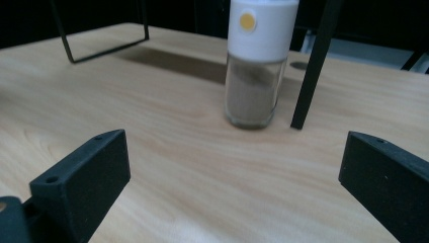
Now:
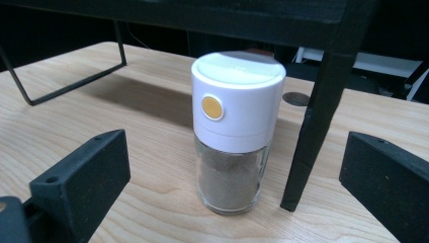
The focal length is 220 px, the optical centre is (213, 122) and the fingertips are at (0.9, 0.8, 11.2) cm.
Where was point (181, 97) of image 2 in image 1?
[200, 62]
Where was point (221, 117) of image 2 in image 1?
[253, 29]
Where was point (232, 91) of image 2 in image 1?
[261, 7]
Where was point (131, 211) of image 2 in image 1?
[171, 126]
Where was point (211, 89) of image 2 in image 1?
[248, 5]
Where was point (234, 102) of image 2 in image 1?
[265, 15]
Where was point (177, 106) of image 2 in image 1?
[198, 67]
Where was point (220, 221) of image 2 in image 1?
[243, 133]
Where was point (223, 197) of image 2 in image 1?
[247, 108]
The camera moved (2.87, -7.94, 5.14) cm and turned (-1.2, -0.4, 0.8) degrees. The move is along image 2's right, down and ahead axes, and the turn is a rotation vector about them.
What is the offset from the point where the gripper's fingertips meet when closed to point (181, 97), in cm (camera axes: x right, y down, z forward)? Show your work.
In image 1: (200, 62)
Lens distortion: small
Without the rotation = (200, 62) rotated by (1.2, 0.4, -0.8) degrees = (201, 57)
Disparity in y = 57 - 97 = -40 px
Pixels from centre = 57 - 122 = -65 px
Depth = (focal length * move down - pixels from centre * move ahead) / disparity = (220 * (-7.94) - (-65) * 5.14) / (-40) = (-1746.8 - (-334.1)) / (-40) = -1412.7 / (-40) = 35.3 cm
Right of the camera = (x - centre x) * depth / focal length = (181 - 213) * 35.3 / 220 = -5.1 cm
Down from the camera = (y - centre y) * depth / focal length = (97 - 122) * 35.3 / 220 = -4.0 cm
Offset = (right, down, depth) - fingertips = (-5.1, -4.0, 35.3) - (0.9, 0.8, 11.2) = (-6.0, -4.8, 24.1) cm
Would the fingertips close on that exact spot? no
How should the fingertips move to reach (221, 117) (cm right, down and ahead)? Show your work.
In image 1: (253, 29)
Lens distortion: small
Without the rotation = (253, 29) rotated by (1.2, 0.4, -0.8) degrees = (254, 23)
Disparity in y = 23 - 117 = -94 px
Pixels from centre = 23 - 122 = -99 px
Depth = (focal length * move down - pixels from centre * move ahead) / disparity = (220 * (-7.94) - (-99) * 5.14) / (-94) = (-1746.8 - (-508.86)) / (-94) = -1237.94 / (-94) = 13.2 cm
Right of the camera = (x - centre x) * depth / focal length = (221 - 213) * 13.2 / 220 = 0.5 cm
Down from the camera = (y - centre y) * depth / focal length = (117 - 122) * 13.2 / 220 = -0.3 cm
Offset = (right, down, depth) - fingertips = (0.5, -0.3, 13.2) - (0.9, 0.8, 11.2) = (-0.4, -1.1, 2.0) cm
Would the fingertips close on that exact spot? no
